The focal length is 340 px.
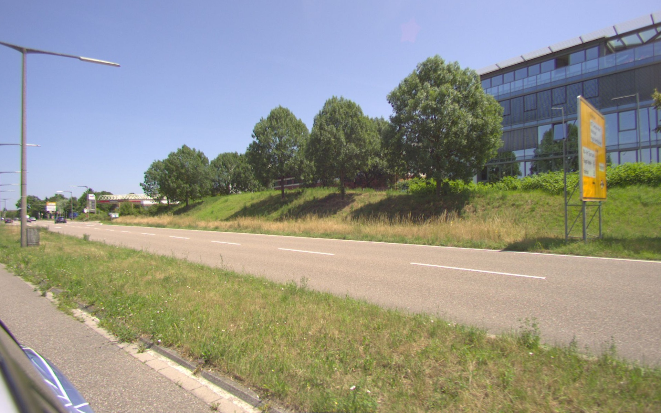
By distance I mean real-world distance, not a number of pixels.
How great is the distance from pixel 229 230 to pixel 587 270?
76.3 feet

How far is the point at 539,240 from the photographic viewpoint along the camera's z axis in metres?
12.3

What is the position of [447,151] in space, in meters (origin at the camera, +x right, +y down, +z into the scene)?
(7.69, -3.27, 21.58)

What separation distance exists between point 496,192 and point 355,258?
1848cm

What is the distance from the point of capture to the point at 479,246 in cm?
1175

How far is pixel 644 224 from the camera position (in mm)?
15885

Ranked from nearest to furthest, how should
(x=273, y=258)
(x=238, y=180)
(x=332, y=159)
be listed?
(x=273, y=258)
(x=332, y=159)
(x=238, y=180)

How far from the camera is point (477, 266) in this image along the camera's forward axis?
315 inches

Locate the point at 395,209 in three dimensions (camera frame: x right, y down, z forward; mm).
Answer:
(5393, 321, 26616)

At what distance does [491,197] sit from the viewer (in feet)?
74.2

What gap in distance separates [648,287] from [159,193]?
62057 millimetres

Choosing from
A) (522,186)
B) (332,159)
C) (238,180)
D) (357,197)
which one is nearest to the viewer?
(522,186)

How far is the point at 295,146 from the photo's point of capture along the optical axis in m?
36.8

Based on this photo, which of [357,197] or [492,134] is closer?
[492,134]

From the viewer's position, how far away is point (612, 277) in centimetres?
669

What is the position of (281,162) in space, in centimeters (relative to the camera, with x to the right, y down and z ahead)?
(-492, -474, 3887)

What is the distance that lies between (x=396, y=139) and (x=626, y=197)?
13.1 m

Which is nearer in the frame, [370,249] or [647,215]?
[370,249]

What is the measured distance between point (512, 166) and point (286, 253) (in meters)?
32.2

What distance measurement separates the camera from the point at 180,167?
5638 cm

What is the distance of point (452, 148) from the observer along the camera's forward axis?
21.3 metres

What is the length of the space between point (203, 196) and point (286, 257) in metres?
55.5

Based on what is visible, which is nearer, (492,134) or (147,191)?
(492,134)
